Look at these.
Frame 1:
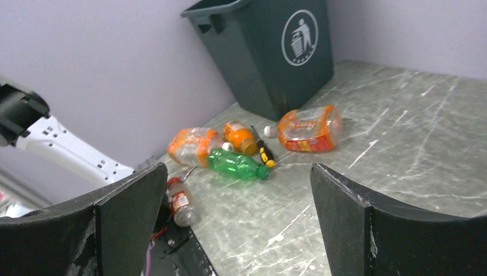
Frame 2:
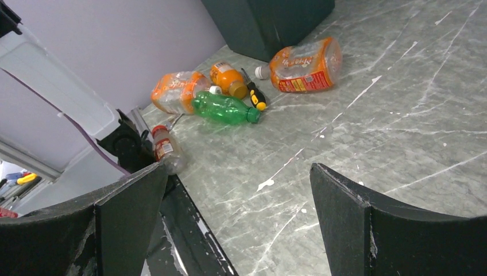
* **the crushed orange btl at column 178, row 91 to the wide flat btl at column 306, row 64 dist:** 0.32 m
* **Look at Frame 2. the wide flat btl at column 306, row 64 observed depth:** 0.52 m
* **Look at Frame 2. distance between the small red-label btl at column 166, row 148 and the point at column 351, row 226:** 0.47 m
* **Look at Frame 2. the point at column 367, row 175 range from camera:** 0.37 m
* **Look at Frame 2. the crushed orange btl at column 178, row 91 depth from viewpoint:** 0.62 m
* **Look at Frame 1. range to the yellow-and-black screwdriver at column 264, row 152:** 0.62 m
